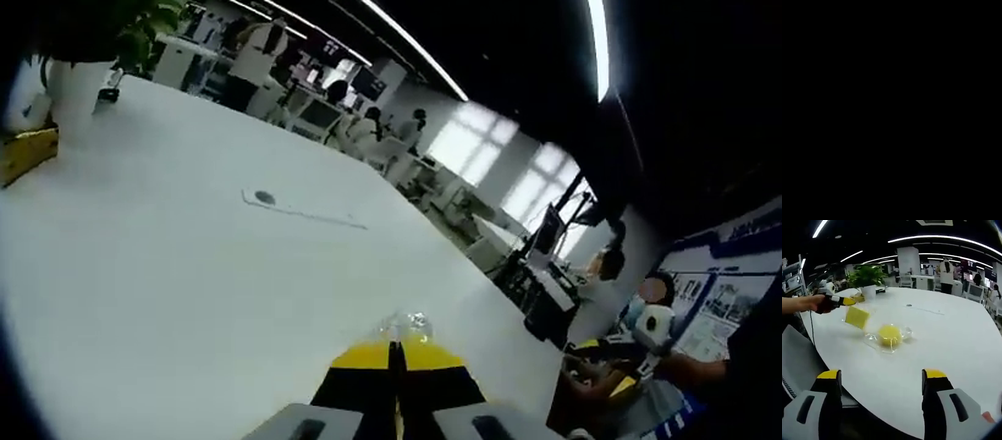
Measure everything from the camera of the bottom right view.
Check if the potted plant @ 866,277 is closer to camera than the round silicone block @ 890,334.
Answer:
no
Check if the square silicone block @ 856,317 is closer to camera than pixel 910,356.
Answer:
no
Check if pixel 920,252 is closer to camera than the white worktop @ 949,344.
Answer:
no
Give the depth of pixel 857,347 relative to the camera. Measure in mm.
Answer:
About 342mm from the camera.
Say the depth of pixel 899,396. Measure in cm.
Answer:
Somewhere near 19.4cm.
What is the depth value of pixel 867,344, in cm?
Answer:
Roughly 35.4cm from the viewpoint.
